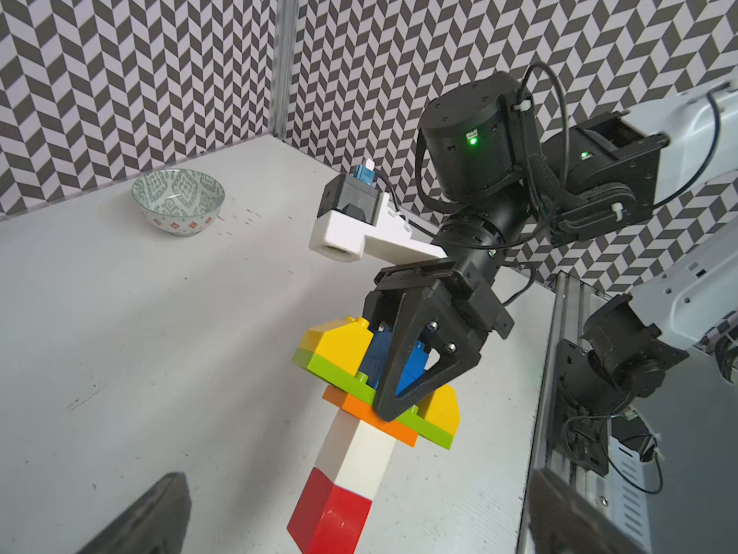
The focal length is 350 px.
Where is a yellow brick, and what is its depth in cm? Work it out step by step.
Position in the image: (339, 340)
Endpoints: (318, 326), (365, 351)
Size in the image = √((365 - 318)² + (351 - 326)²) = 53 px
Actual size ≈ 3.4 cm
Depth = focal length × actual size / size in the image = 350 × 3.4 / 53 = 22.5 cm
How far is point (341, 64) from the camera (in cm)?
75.7
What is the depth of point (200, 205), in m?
0.532
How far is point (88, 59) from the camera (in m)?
0.459
